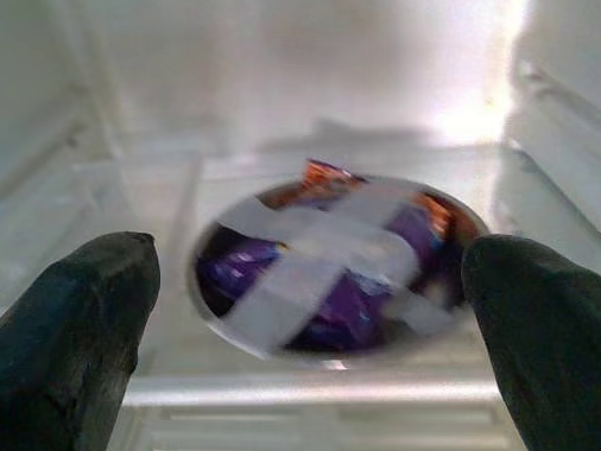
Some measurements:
Estimate the distance from the camera to pixel (x=560, y=202). Report lengths in mm. Leave out the unit.
Answer: 319
Estimate the distance from the camera to pixel (x=109, y=273). Report lengths in mm. Leave out the unit.
Answer: 74
Estimate the distance from the camera to pixel (x=353, y=424). Report lengths in mm. Leave out the unit.
Answer: 345
Estimate the distance from the camera to pixel (x=185, y=448). Report lengths in mm. Leave out the unit.
Answer: 351
Estimate the distance from the camera to pixel (x=282, y=211). Report lengths in mm. Leave out the unit.
Answer: 249
Estimate the distance from the camera to pixel (x=543, y=366). Report lengths in mm. Leave out the unit.
Answer: 75
Depth of pixel (x=546, y=234) from the viewer, in mm? Leave out the unit.
Answer: 334
